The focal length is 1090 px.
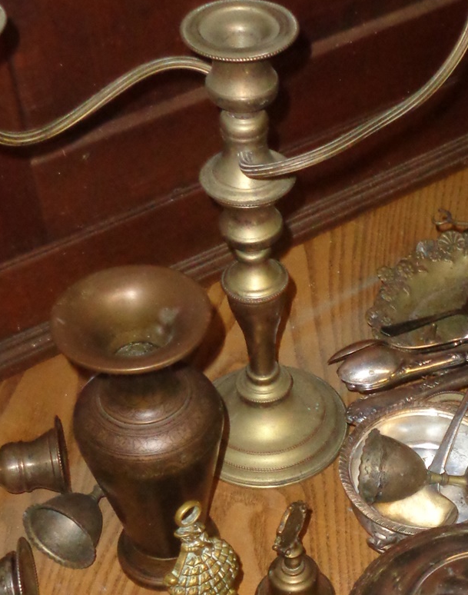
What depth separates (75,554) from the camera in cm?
93

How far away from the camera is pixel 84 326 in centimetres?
80

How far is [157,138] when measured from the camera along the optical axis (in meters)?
1.05

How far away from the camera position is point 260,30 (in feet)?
2.55

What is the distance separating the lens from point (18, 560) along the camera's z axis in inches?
34.1

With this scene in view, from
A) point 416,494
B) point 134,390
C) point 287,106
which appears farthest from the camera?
point 287,106

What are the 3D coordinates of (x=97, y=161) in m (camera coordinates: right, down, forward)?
(-0.13, -0.13, 1.02)

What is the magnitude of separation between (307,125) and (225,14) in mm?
373

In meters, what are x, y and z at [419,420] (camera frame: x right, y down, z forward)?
(0.17, 0.11, 0.99)

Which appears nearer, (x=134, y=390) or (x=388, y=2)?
(x=134, y=390)

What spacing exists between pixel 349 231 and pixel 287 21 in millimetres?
469

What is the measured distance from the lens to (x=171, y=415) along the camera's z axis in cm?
81

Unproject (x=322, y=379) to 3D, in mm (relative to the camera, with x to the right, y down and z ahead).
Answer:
(86, 79, 1054)

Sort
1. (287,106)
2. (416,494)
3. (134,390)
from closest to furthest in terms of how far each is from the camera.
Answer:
(134,390)
(416,494)
(287,106)

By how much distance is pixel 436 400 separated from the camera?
0.99 metres

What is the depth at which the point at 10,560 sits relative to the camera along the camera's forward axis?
871mm

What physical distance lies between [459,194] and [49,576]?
0.63 metres

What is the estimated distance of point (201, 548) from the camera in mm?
738

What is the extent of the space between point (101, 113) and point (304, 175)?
26cm

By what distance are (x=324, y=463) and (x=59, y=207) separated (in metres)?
0.34

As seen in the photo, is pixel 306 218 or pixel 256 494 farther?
pixel 306 218

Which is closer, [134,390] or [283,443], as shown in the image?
[134,390]

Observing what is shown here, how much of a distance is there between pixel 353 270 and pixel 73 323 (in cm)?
46
